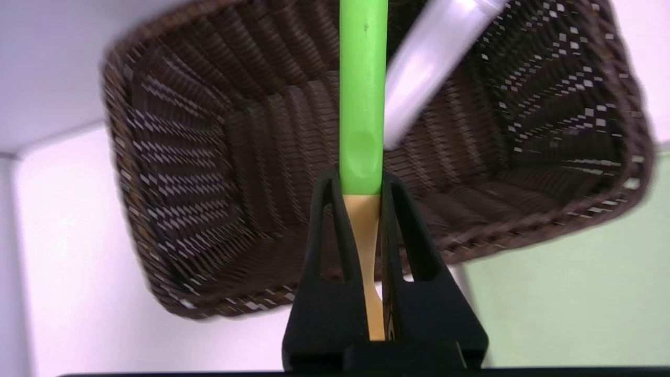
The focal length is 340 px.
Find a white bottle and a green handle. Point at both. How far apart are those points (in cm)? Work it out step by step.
White bottle: pixel (452, 21), depth ≈ 20.6 cm
Green handle: pixel (364, 55), depth ≈ 10.1 cm
Gap across the image ≈ 9.0 cm
Depth gap = 20.6 − 10.1 = 10.5 cm
Distance = √(gap across the image² + depth gap²) = √(9.0² + 10.5²) = 13.8 cm
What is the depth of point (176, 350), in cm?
31.2
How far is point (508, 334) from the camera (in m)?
0.26
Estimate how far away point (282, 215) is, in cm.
29.6
